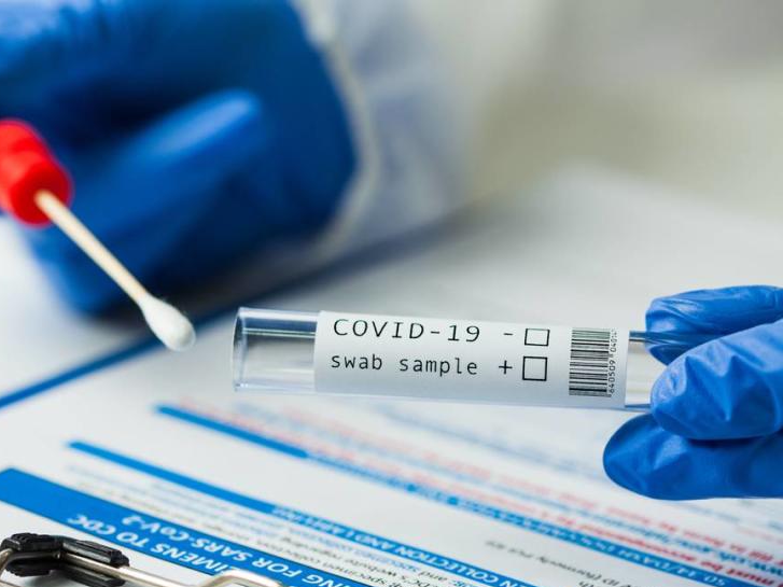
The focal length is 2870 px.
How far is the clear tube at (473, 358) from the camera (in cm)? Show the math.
Opposite edges: (232, 346), (661, 373)
Actual span ≈ 6.6 cm
Span in the image = √((661 - 232)² + (373 - 346)²) = 430 px
Distance from the camera = focal length · actual span / span in the image = 2870 · 6.6 / 430 = 44.1 cm
